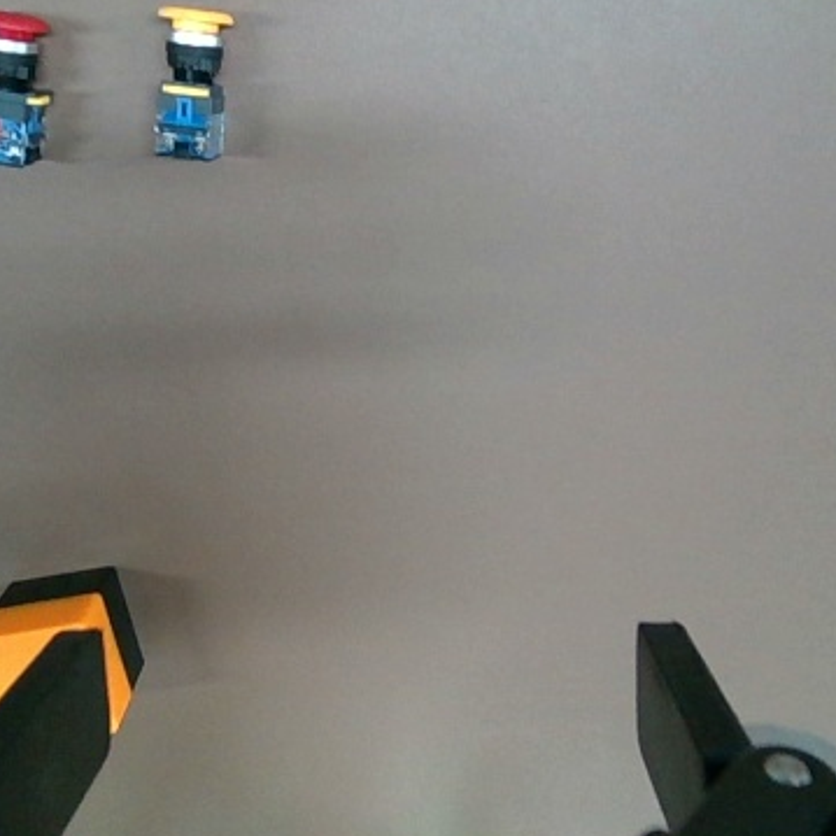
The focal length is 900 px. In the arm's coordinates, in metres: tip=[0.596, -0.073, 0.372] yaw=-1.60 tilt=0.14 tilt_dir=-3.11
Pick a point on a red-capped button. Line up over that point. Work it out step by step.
Red-capped button: at (3, 24)
Going straight down, the gripper lands at: (400, 252)
Offset right in the picture ≈ -0.200 m
Offset up in the picture ≈ 0.129 m
Picture right, in the arm's axes = (cos(yaw), sin(yaw)) = (cos(-1.60), sin(-1.60)) = (-0.029, -1.000)
Picture up, in the arm's axes = (-sin(yaw), cos(yaw)) = (1.000, -0.029)
Move = offset right · picture right + offset up · picture up = -0.200 · (-0.029, -1.000) + 0.129 · (1.000, -0.029) = (0.135, 0.196) m
New position = tip + move = (0.596, -0.073) + (0.135, 0.196) = (0.731, 0.123) m
Length of the move = √(0.135² + 0.196²) = 0.238 m
Lined up before moving (within 0.02 m)? 0.238 ≥ 0.02, so no
